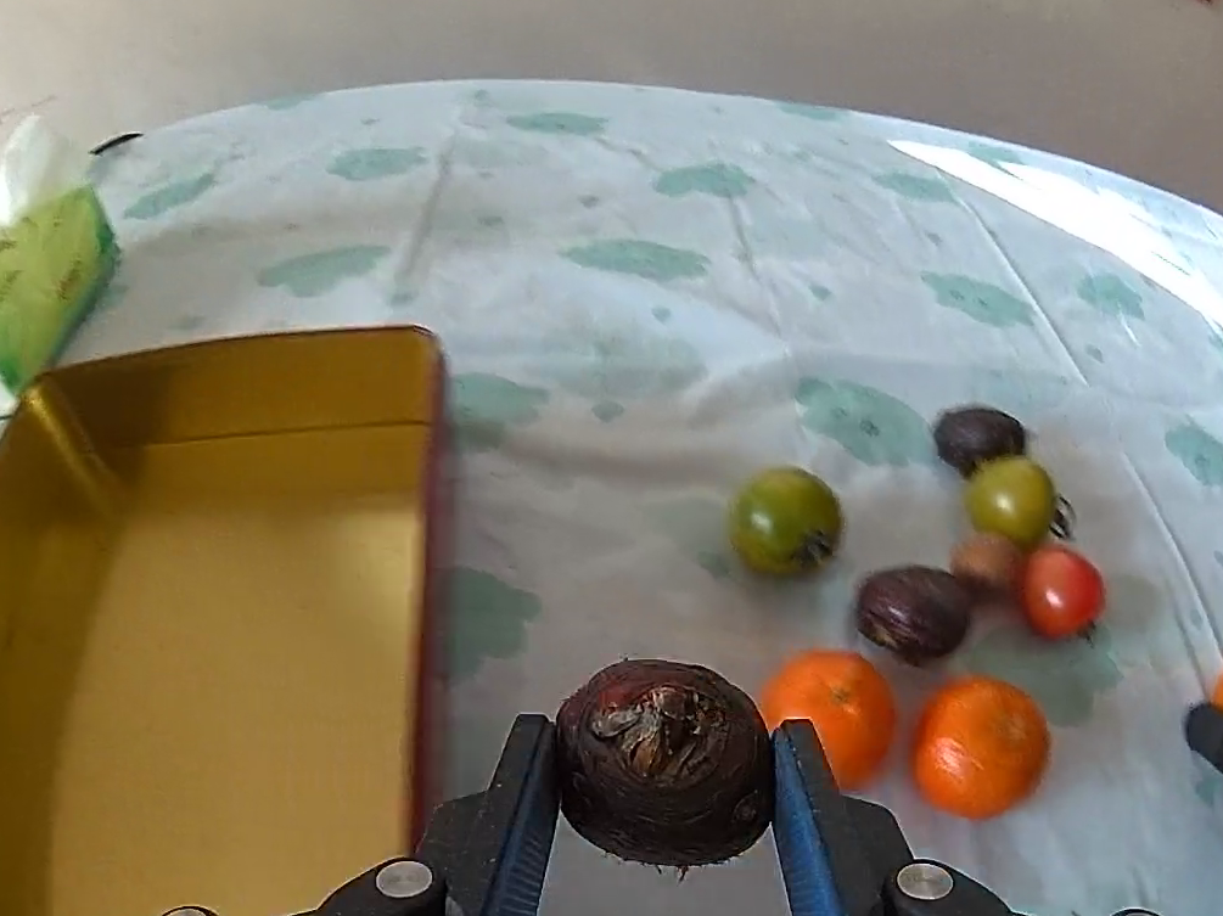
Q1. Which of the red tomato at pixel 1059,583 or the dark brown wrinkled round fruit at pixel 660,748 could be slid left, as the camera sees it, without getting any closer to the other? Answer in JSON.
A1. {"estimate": "the dark brown wrinkled round fruit"}

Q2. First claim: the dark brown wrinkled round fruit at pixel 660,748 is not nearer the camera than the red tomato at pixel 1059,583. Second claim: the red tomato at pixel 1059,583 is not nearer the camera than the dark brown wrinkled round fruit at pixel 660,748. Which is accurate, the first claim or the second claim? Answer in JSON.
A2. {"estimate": "the second claim"}

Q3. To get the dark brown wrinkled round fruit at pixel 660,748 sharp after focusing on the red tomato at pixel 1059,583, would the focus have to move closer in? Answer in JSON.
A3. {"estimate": "yes"}

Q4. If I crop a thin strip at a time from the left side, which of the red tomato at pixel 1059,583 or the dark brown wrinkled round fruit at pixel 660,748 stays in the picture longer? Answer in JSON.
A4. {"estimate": "the red tomato"}

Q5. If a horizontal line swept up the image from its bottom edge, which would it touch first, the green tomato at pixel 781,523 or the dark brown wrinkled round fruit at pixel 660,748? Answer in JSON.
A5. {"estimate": "the dark brown wrinkled round fruit"}

